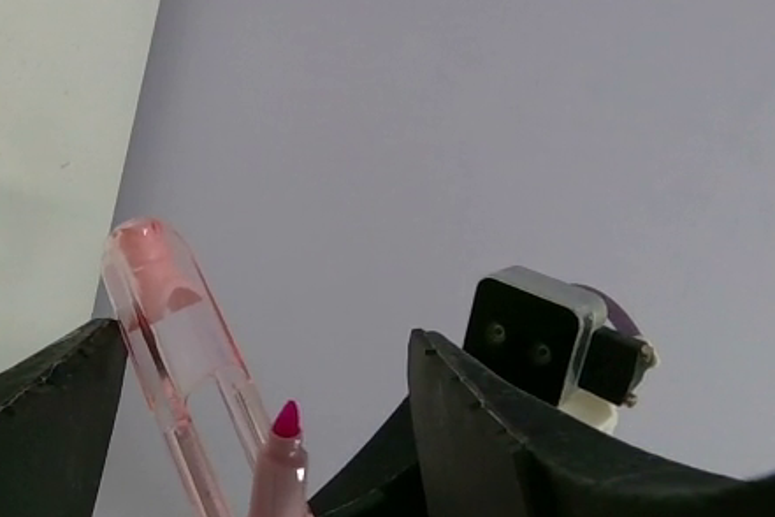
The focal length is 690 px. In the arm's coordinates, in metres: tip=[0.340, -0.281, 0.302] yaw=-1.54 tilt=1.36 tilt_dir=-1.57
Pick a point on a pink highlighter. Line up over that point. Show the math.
Pink highlighter: at (181, 349)
Where the gripper would land: (194, 327)
Error right in the picture ≈ -0.004 m
Error up in the picture ≈ -0.002 m
Picture right, in the arm's axes = (cos(yaw), sin(yaw)) = (cos(-1.54), sin(-1.54)) = (0.031, -1.000)
Picture up, in the arm's axes = (-sin(yaw), cos(yaw)) = (1.000, 0.031)
Move = error right × picture right + error up × picture up = -0.004 × (0.031, -1.000) + (-0.002) × (1.000, 0.031) = (-0.002, 0.004) m
Target = tip + move = (0.340, -0.281) + (-0.002, 0.004) = (0.338, -0.277) m
Length of the move = √((-0.002)² + 0.004²) = 0.004 m
Lined up to begin with (within 0.02 m)? 0.004 < 0.02, so yes
